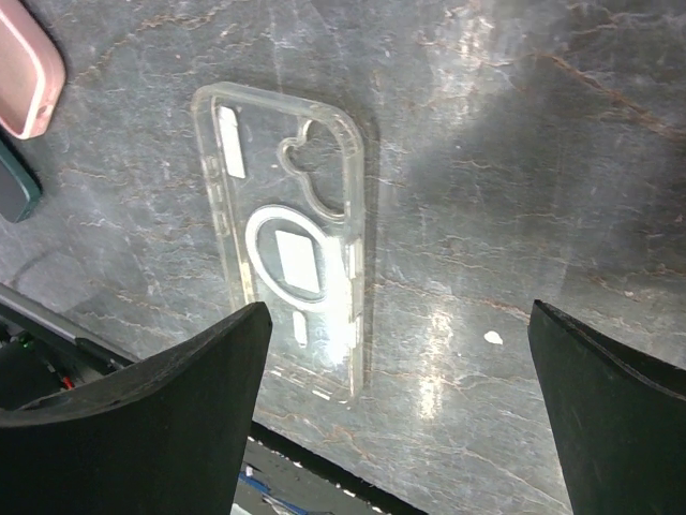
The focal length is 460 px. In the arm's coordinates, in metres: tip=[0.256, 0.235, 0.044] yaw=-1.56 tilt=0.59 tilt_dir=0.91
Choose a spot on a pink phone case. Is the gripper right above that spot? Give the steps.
Pink phone case: pixel (6, 61)
Where the gripper would land: (442, 261)
Error right in the picture ≈ -0.245 m
Error up in the picture ≈ 0.060 m
Picture right, in the arm's axes = (cos(yaw), sin(yaw)) = (cos(-1.56), sin(-1.56)) = (0.011, -1.000)
Picture up, in the arm's axes = (-sin(yaw), cos(yaw)) = (1.000, 0.011)
Move = error right · picture right + error up · picture up = -0.245 · (0.011, -1.000) + 0.060 · (1.000, 0.011) = (0.057, 0.246) m
Goal = tip + move = (0.256, 0.235) + (0.057, 0.246) = (0.313, 0.481) m
Distance to move = √(0.057² + 0.246²) = 0.253 m
Lined up (within 0.02 m)? 0.253 ≥ 0.02, so no
